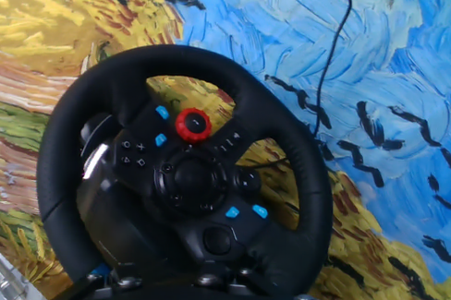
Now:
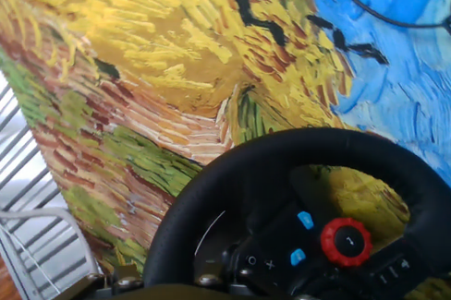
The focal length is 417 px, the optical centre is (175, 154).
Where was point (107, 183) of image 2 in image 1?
out of view
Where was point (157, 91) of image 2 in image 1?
[20, 61]
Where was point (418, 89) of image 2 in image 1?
[229, 24]
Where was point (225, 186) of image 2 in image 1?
[96, 91]
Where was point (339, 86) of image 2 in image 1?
[174, 32]
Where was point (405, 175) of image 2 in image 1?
[225, 74]
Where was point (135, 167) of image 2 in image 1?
[8, 137]
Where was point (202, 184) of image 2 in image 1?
[77, 90]
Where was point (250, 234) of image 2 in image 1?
[122, 128]
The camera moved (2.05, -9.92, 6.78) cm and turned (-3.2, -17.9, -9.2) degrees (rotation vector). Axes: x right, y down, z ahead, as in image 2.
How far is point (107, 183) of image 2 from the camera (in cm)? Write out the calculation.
Same point in image 1: out of view, so can't triangulate
Depth by eye ≈ 60.8 cm
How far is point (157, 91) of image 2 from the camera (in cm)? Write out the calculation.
Same point in image 1: (20, 61)
Lens distortion: small
Corrected for the turn = (20, 61) rotated by (3.2, 17.9, 9.2) degrees = (173, 30)
Disparity in y = 30 - 91 = -61 px
Pixels from centre = 30 - 154 = -124 px
Depth = (focal length * move down - pixels from centre * move ahead) / disparity = (417 * (-9.92) - (-124) * 6.78) / (-61) = (-4136.64 - (-840.72)) / (-61) = -3295.92 / (-61) = 54.0 cm
